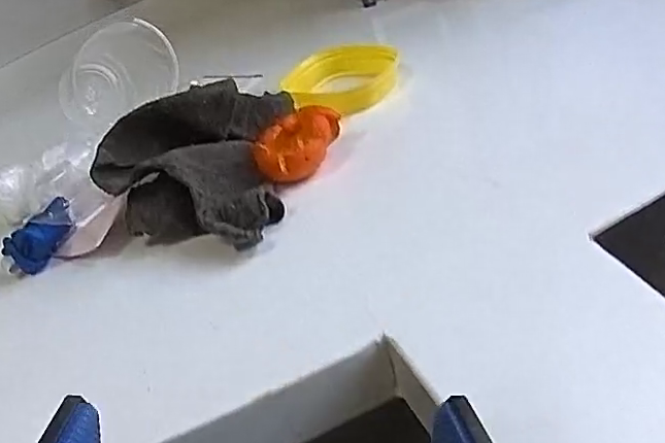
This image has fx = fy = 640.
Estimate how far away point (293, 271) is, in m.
0.282
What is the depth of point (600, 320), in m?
0.204
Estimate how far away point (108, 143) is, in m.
0.333
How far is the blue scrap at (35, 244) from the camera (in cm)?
36.8
